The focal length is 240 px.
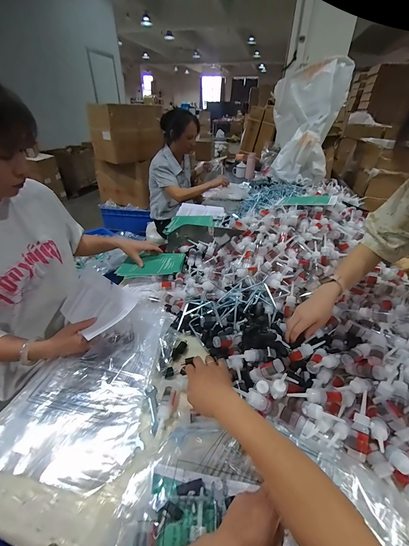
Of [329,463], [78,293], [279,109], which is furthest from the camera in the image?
[279,109]

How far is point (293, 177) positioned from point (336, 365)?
1262 mm

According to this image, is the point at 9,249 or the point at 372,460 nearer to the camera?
the point at 372,460

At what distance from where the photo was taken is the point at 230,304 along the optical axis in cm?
66.5

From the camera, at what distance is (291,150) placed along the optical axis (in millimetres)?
1419

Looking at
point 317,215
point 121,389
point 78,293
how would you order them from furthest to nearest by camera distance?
1. point 317,215
2. point 78,293
3. point 121,389

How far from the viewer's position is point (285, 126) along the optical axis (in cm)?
147.4

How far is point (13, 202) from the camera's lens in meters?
0.652

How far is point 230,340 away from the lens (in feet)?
1.901

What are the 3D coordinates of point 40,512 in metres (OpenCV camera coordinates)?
(-0.251, 0.368, 0.383)

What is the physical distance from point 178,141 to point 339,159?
1519 mm

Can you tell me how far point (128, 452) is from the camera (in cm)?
44.1

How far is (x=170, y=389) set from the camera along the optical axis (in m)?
0.508

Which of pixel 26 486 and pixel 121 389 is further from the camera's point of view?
pixel 121 389

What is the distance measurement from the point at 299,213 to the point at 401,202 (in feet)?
0.998

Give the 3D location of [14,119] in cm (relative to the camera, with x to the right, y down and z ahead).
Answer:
(-36.7, -29.7, 48.2)

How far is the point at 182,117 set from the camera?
1.419 metres

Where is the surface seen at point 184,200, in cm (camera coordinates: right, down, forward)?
(-12.3, -45.2, 151.6)

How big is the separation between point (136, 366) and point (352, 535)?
17.84 inches

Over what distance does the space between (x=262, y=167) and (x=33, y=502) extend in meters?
2.179

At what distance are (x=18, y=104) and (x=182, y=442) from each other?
720 mm

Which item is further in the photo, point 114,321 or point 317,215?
point 317,215

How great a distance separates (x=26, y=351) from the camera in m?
0.584
